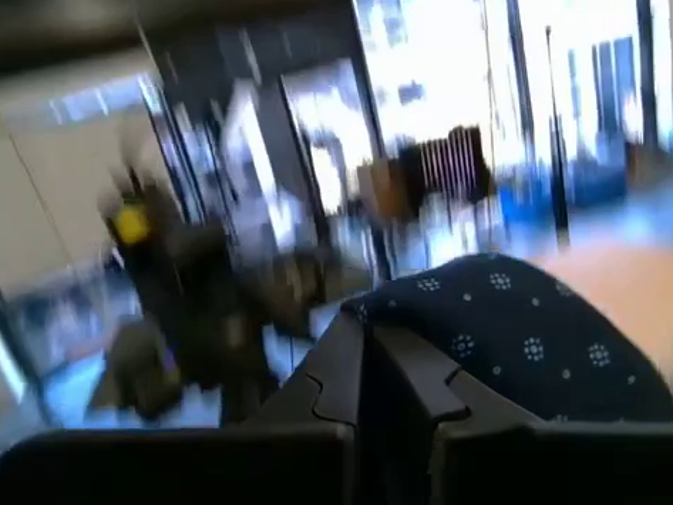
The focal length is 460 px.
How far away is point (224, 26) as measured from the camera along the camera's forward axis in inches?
120.31

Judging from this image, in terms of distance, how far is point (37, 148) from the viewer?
8.794ft

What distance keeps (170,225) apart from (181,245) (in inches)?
1.91

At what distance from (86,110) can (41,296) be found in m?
1.179

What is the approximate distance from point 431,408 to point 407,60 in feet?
11.928

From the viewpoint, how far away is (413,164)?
253.4 centimetres

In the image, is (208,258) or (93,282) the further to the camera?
(93,282)

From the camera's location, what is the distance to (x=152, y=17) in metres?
2.889

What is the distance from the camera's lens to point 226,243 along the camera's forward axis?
1.187 ft

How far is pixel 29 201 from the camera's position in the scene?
268.8cm

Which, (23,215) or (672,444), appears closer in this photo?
(672,444)

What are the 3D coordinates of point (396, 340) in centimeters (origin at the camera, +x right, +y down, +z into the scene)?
(1.1, 1.7, 8.7)

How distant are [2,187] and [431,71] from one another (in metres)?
2.918

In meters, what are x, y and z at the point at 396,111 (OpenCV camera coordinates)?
(0.443, -1.048, 3.446)

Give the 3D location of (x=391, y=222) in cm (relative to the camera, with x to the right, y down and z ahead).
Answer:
(31.4, -17.0, 263.2)

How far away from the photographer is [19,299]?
273.3 cm

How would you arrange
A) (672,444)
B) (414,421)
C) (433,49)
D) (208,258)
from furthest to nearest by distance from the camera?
(433,49) > (208,258) > (414,421) > (672,444)

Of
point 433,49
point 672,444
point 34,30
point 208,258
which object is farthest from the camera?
point 433,49

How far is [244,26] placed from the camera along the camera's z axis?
10.166ft

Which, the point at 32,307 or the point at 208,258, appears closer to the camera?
the point at 208,258

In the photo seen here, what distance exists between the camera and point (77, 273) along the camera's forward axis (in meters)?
2.850

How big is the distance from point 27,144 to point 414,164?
7.417ft

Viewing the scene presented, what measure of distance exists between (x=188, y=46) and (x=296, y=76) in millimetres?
752
